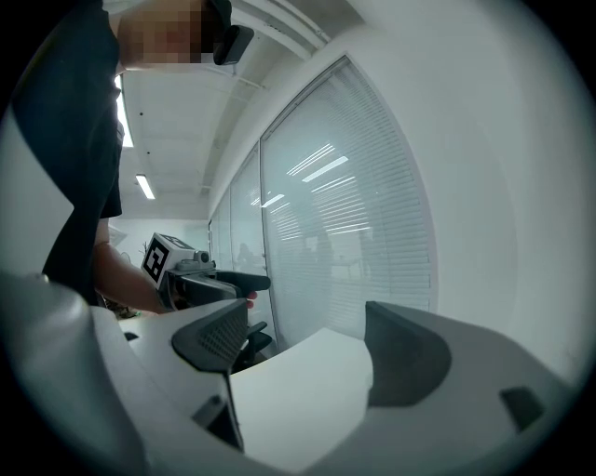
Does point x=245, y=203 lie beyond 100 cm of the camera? Yep
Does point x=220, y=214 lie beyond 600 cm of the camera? Nope
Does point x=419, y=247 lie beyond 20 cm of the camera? Yep
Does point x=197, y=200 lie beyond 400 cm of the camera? Yep
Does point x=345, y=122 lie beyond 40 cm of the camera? Yep
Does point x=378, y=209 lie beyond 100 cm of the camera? Nope
